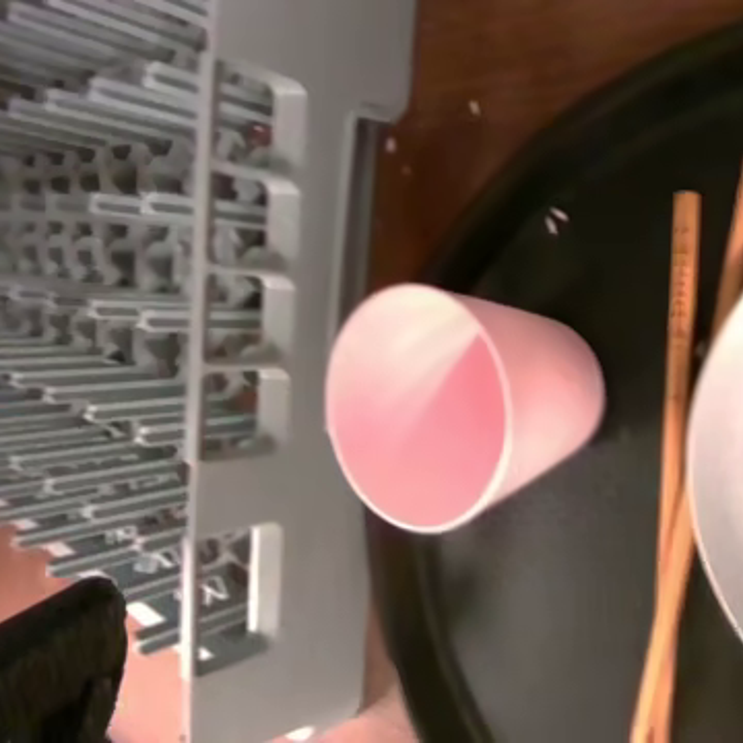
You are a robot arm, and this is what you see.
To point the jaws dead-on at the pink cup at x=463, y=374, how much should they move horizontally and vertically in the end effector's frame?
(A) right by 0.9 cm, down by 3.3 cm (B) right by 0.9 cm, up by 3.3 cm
A
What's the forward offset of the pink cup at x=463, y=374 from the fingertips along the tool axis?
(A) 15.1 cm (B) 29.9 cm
A
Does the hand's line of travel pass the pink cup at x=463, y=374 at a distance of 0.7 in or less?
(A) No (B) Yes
A
